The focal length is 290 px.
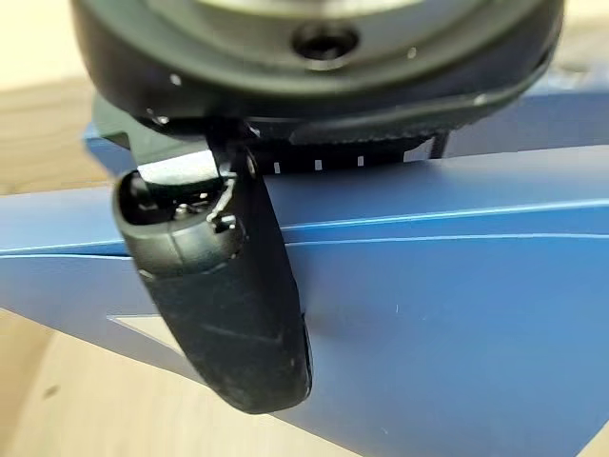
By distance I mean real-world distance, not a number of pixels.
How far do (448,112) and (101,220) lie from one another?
3.91 inches

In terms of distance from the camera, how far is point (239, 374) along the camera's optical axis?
7.9 centimetres

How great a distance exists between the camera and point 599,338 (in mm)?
98

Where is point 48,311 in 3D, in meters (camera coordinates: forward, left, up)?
(0.118, 0.106, -0.030)

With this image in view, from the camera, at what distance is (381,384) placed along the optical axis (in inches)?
5.06

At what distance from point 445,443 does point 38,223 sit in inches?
8.54

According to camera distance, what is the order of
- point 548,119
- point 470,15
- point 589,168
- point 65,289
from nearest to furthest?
point 470,15 → point 589,168 → point 65,289 → point 548,119

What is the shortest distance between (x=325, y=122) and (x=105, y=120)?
1.90 inches

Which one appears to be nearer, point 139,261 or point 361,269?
point 139,261

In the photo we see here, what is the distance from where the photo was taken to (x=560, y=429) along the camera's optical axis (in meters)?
0.140

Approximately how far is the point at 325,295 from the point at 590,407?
0.137 meters

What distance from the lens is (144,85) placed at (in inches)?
1.90

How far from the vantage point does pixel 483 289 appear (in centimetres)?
8.6

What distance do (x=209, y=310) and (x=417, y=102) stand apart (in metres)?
0.058

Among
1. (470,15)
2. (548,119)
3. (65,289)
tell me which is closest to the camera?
(470,15)

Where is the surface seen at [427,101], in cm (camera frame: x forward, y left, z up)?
(5.0, -2.1, 2.4)

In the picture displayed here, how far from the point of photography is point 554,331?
0.318ft

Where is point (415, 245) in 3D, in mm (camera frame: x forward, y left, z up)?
(78, -31, -2)

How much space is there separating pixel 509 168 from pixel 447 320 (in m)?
0.051

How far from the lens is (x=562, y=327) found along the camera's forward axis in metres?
0.095

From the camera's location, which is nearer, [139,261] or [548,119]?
[139,261]

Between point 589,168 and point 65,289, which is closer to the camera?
point 589,168

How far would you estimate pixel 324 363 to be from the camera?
0.119m
